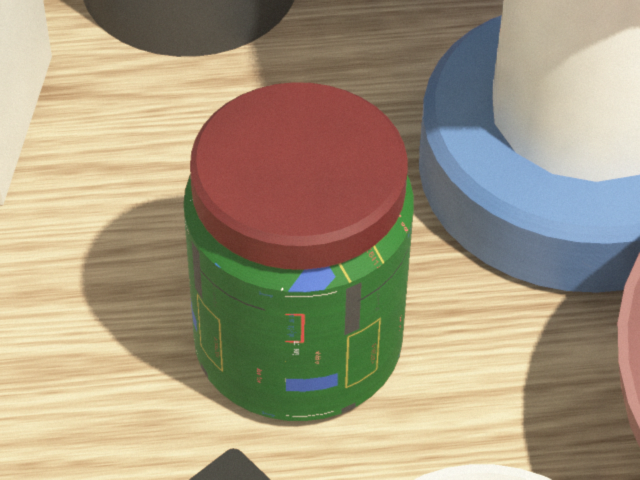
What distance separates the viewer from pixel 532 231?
0.582m

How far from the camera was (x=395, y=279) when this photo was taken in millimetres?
532

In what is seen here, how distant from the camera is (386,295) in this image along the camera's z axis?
53.2 cm

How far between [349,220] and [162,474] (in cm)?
11.5

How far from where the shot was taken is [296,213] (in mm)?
502

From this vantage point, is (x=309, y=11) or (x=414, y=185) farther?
(x=309, y=11)

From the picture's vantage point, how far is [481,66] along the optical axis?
624 millimetres

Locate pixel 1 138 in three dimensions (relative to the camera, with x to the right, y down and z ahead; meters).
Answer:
(-0.112, -0.036, 0.613)

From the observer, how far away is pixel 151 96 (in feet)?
2.169

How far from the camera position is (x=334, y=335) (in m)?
0.529

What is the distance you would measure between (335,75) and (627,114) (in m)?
0.141

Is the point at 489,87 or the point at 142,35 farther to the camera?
the point at 142,35

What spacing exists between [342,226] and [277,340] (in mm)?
50

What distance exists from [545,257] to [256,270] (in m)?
0.124

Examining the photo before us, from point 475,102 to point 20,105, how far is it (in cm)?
16.5

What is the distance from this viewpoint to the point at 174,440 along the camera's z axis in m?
0.565

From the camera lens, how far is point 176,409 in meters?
0.573

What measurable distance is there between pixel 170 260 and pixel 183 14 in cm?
10.3

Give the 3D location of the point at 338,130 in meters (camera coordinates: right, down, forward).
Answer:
(0.006, -0.033, 0.522)

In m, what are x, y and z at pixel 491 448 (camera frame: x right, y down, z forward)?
(0.056, 0.068, 0.565)
